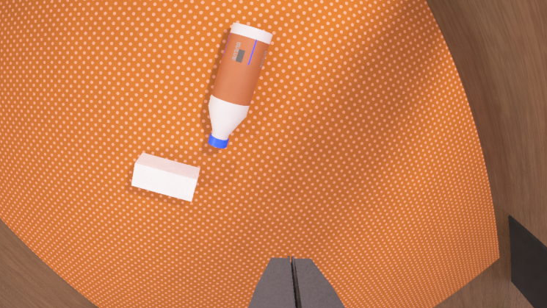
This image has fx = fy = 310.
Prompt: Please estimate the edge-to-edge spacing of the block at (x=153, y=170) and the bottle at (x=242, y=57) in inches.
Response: Approximately 2.3 in.

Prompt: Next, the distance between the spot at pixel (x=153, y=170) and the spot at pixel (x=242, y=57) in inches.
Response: Approximately 8.6 in.

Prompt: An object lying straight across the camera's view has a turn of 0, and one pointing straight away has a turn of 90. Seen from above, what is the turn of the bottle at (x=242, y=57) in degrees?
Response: Approximately 71 deg.

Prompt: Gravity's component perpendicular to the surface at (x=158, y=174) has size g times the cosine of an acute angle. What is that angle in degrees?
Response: Approximately 1 deg.

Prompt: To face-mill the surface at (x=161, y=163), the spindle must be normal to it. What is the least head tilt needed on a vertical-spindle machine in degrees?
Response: Approximately 90 deg.

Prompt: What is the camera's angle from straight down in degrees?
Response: Approximately 22 deg.

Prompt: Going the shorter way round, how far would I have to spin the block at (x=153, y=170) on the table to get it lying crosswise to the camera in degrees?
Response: Approximately 20 deg.

